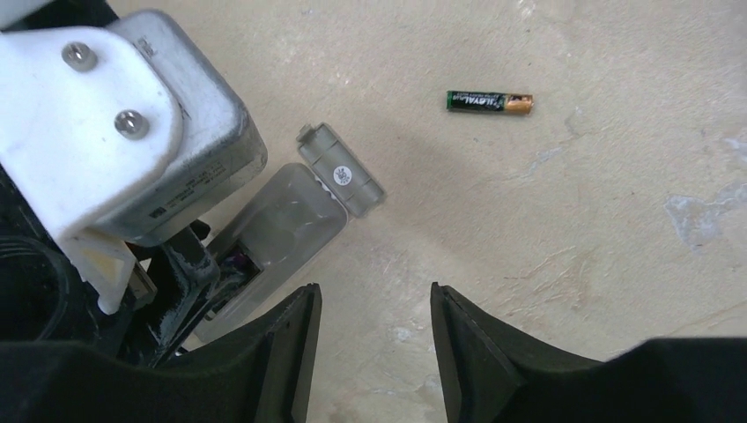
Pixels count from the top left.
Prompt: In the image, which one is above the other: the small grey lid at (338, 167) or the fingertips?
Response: The small grey lid at (338, 167)

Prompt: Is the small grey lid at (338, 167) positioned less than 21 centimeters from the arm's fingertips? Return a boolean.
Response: True

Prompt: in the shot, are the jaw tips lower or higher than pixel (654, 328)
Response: Higher

